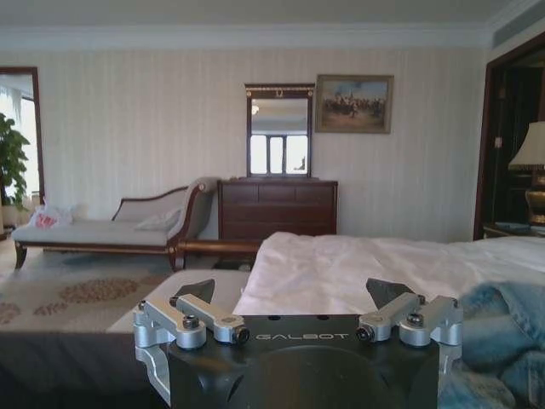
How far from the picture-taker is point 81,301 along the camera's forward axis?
242.6 centimetres

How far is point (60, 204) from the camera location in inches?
149.28

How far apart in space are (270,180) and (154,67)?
180.5 cm

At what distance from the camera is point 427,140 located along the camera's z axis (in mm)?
3611

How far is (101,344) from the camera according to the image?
0.612 metres

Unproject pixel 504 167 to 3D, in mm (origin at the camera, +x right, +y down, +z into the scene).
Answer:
(2377, -428, 3425)

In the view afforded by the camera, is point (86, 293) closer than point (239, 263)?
Yes

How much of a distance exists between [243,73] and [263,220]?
1611 millimetres

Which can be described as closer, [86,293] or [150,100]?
[86,293]

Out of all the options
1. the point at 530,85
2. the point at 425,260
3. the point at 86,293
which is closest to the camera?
the point at 425,260

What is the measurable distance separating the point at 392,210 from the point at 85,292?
304.6 cm

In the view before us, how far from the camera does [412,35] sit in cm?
350.3

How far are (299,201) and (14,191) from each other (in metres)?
4.185

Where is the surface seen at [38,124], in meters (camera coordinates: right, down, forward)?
(-2.615, -0.938, 3.715)

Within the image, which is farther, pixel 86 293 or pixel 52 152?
pixel 52 152

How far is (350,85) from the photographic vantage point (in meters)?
3.574

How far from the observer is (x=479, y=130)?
3.580 metres

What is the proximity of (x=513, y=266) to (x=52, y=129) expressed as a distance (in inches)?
169.83

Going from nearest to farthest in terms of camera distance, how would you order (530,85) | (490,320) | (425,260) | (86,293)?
(490,320)
(425,260)
(86,293)
(530,85)

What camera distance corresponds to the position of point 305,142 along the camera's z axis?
3634 millimetres

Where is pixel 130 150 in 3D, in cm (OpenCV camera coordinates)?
(-158.4, -65.1, 372.1)

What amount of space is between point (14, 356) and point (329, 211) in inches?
111.67

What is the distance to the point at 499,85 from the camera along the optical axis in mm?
3387
